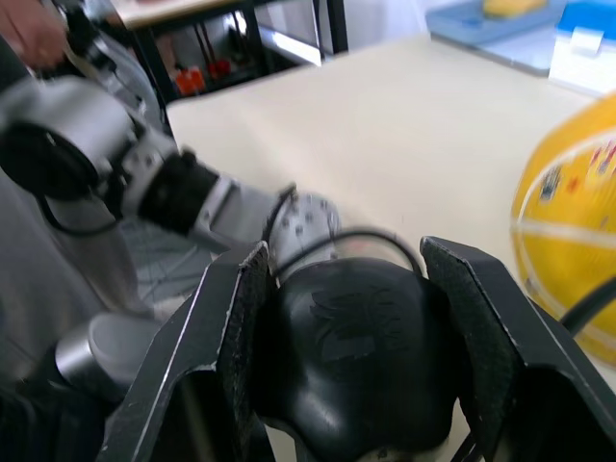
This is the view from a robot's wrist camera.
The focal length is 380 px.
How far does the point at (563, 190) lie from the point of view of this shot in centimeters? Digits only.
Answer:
19.2
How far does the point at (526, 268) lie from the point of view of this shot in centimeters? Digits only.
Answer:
21.6
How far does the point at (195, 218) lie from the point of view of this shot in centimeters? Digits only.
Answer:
26.9
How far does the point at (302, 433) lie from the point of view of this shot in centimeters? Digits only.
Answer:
6.6
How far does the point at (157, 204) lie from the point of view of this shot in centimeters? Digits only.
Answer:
26.4
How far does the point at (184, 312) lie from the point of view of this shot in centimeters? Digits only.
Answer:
6.5
